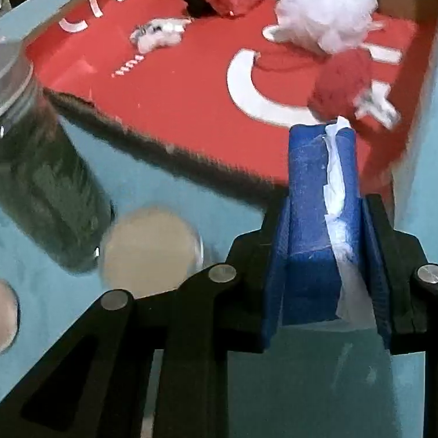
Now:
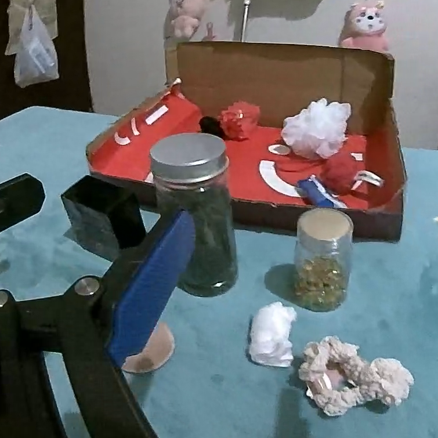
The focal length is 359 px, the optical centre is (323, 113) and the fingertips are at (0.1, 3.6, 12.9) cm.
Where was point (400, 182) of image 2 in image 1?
[409, 136]
